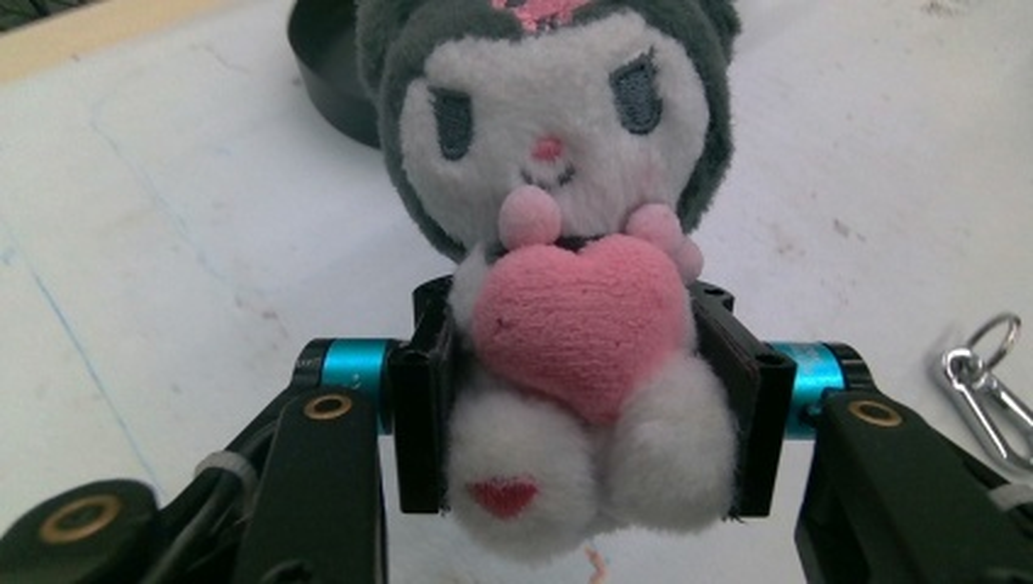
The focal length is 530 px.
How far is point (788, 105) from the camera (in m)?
0.289
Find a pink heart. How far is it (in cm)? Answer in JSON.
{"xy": [578, 312], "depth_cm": 5.8}
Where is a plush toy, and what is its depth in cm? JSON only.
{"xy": [549, 100], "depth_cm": 6.4}
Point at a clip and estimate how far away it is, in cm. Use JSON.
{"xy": [978, 392], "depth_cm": 20.2}
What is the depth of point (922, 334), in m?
0.218
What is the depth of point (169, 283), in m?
0.216
